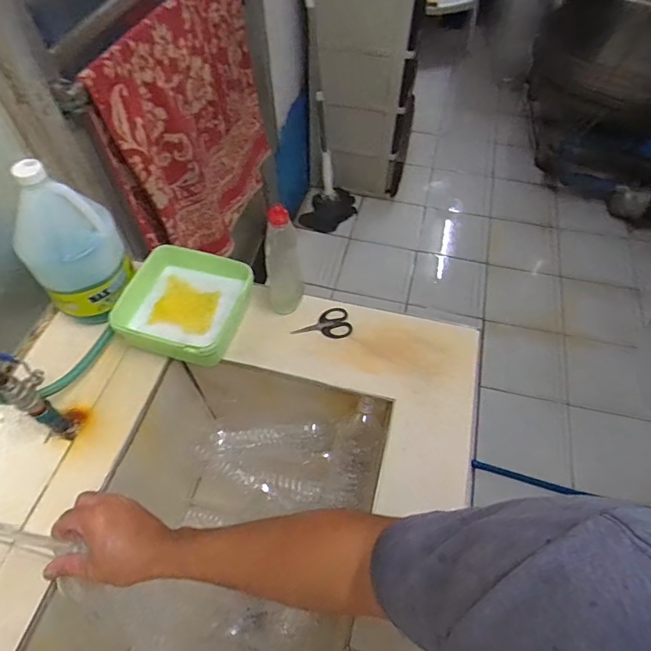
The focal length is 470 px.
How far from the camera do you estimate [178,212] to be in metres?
1.286

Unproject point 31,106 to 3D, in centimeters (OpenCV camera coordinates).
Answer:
(-45.0, -33.5, 71.5)

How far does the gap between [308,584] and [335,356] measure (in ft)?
1.463

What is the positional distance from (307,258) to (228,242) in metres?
0.730

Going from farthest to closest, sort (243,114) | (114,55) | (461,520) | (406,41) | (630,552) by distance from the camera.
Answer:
(406,41), (243,114), (114,55), (461,520), (630,552)

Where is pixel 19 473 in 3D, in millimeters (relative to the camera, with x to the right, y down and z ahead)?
(-470, 228, 718)

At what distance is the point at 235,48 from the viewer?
4.827 feet

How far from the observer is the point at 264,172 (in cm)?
210.7

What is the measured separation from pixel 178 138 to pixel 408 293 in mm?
1639

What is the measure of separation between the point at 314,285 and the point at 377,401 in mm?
1471

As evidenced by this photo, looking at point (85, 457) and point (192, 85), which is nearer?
point (85, 457)

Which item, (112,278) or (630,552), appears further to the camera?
(112,278)

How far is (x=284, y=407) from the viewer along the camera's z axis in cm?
95.2

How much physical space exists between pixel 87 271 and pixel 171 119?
1.676 ft

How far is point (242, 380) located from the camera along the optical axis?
0.902 m

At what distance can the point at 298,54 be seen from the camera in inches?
80.13

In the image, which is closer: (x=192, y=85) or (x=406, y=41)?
(x=192, y=85)

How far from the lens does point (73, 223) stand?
72.5cm

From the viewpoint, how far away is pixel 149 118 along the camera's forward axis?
102.1cm

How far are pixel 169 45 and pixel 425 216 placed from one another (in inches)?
72.78

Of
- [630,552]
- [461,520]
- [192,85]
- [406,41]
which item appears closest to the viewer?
[630,552]

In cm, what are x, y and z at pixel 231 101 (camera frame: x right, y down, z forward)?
(-30.3, -72.7, 151.3)

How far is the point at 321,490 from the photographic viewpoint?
3.086ft
